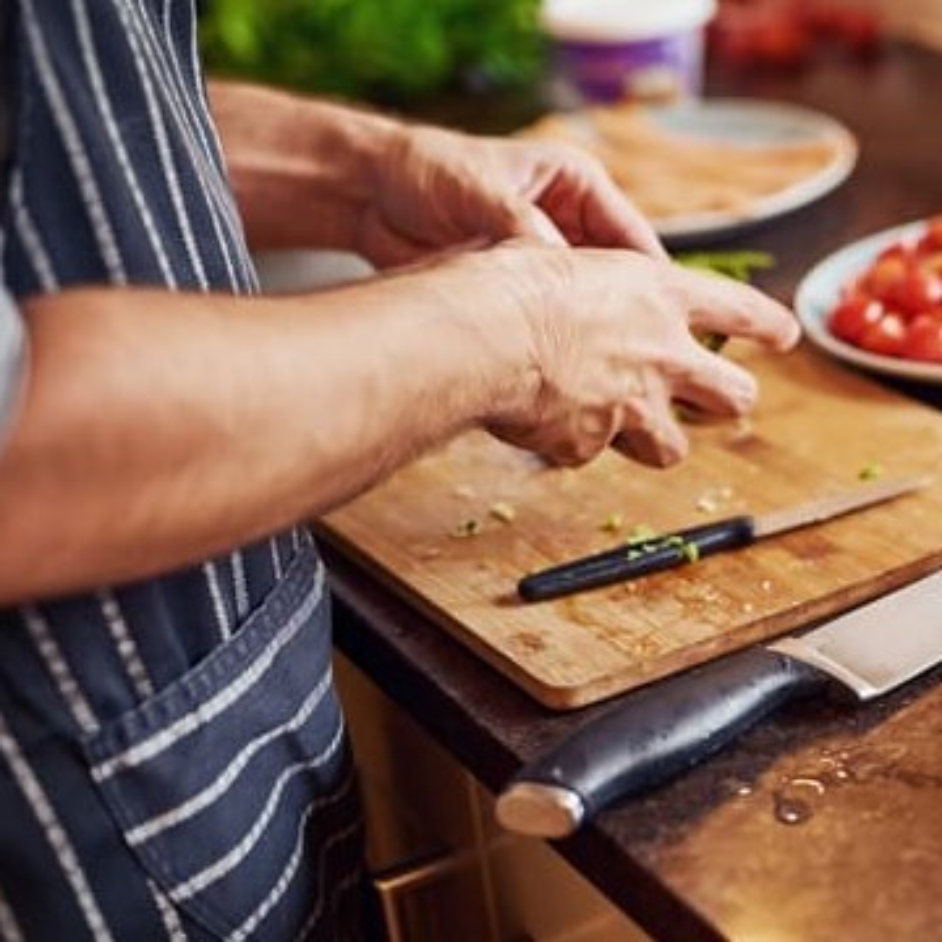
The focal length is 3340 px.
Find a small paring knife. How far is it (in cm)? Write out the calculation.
Position in the image: (699, 540)
Opposite edges: (516, 592), (924, 477)
Apparent span = sqrt((924 - 516)**2 + (592 - 477)**2) = 424 px
Actual span ~ 17.6 cm
Depth = focal length * actual span / apparent span = 3340 * 17.6 / 424 = 138.6 cm
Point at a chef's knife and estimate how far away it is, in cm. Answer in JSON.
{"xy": [817, 665], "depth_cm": 129.4}
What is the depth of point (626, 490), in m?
1.49
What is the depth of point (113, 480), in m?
1.08
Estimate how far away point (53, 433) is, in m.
1.07
